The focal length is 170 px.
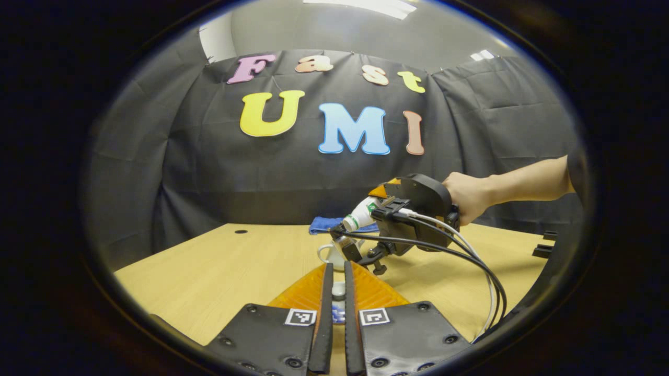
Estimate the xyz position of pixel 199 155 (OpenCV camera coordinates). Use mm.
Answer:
(-729, -229, 655)

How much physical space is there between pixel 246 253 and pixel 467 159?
1272 millimetres

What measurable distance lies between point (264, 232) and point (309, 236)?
20.6 centimetres

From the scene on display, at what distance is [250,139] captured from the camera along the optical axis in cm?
71.4

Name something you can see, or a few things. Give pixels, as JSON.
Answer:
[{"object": "teapot", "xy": [330, 254]}, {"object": "lid", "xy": [338, 289]}]

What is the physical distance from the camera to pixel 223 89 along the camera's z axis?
662 mm

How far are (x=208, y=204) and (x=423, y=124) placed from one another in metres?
1.365

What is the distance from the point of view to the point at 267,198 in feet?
2.452

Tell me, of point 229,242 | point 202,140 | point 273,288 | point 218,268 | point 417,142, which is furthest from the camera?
point 417,142

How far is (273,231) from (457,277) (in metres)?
0.690

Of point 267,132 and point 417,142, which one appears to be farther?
point 417,142

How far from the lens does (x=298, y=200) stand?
2.545 feet

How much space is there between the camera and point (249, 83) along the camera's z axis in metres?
0.697

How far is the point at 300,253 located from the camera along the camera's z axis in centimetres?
45.8

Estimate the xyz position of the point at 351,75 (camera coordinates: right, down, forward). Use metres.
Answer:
(0.099, -0.839, 0.806)

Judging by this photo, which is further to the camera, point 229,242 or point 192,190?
point 192,190

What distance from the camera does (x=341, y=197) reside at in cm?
80.6

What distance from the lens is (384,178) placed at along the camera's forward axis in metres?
0.836
